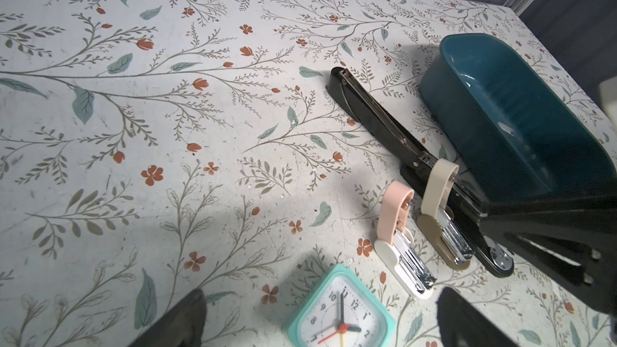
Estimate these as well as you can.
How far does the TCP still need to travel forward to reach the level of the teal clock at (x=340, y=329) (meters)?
0.039 m

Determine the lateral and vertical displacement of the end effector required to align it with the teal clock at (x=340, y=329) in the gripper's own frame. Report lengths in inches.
right: 0.6 in, down: 3.3 in

